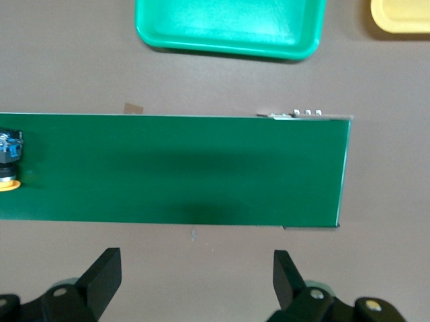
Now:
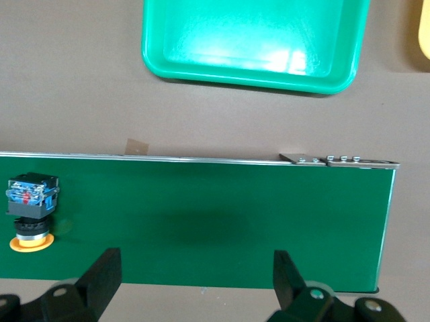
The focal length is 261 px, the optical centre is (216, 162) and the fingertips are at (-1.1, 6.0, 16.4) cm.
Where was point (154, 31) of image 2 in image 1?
[145, 7]
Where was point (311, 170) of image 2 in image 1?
[280, 122]
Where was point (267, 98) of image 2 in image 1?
[245, 65]
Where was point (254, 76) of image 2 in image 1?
[234, 45]
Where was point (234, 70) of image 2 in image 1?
[216, 40]
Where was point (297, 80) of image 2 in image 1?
[271, 48]
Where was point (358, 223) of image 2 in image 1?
[321, 167]
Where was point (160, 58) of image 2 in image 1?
[151, 29]
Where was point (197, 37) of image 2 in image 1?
[183, 12]
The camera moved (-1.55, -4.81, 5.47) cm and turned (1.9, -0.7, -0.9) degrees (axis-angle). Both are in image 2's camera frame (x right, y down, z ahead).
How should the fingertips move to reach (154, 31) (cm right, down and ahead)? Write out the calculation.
In image 1: (145, 7)
Lens distortion: small, but the shift is too small to rely on once the turn is undone
Depth ≈ 30.3 cm
Right of the camera = (x - centre x) × depth / focal length = (154 - 216) × 30.3 / 261 = -7.2 cm
Down from the camera = (y - centre y) × depth / focal length = (31 - 162) × 30.3 / 261 = -15.2 cm
Offset = (right, down, depth) - fingertips = (-7.2, -15.2, 30.3) - (-1.1, 6.0, 16.4) = (-6.1, -21.2, 13.9) cm
Would the fingertips close on that exact spot? no
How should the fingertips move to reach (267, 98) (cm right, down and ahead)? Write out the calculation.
In image 1: (245, 65)
Lens distortion: small
Without the rotation = (245, 65) rotated by (-1.9, 0.7, 0.9) degrees = (249, 75)
Parallax in y = 75 - 98 = -23 px
Pixels from centre = 75 - 162 = -87 px
Depth = (focal length × move down - pixels from centre × move ahead) / parallax = (261 × (-4.81) - (-87) × 5.47) / (-23) = (-1255.41 - (-475.89)) / (-23) = -779.52 / (-23) = 33.9 cm
Right of the camera = (x - centre x) × depth / focal length = (267 - 216) × 33.9 / 261 = 6.6 cm
Down from the camera = (y - centre y) × depth / focal length = (98 - 162) × 33.9 / 261 = -8.3 cm
Offset = (right, down, depth) - fingertips = (6.6, -8.3, 33.9) - (-1.1, 6.0, 16.4) = (7.7, -14.3, 17.5) cm
Would the fingertips close on that exact spot? no
